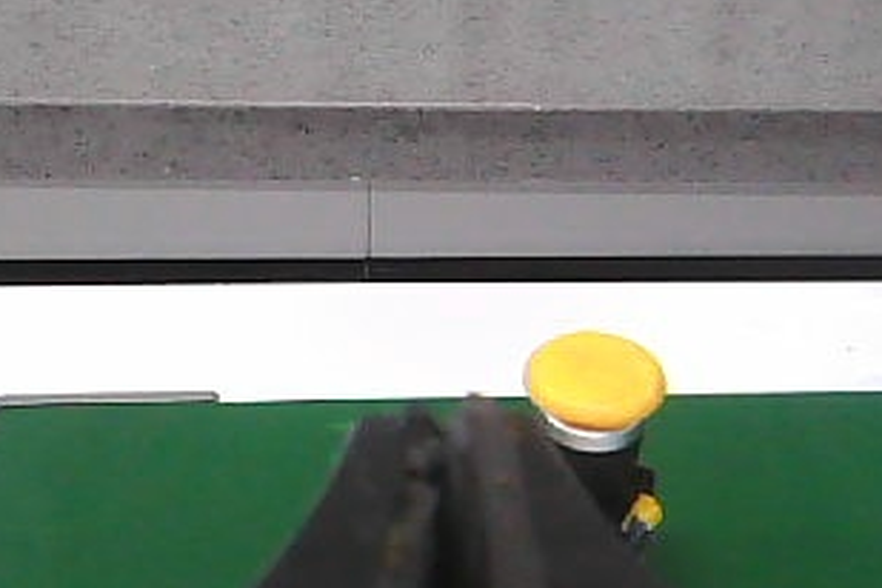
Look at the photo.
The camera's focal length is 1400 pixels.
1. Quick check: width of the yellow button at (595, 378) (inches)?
1.4 inches.
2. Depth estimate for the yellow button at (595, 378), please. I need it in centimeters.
37.1 centimeters.
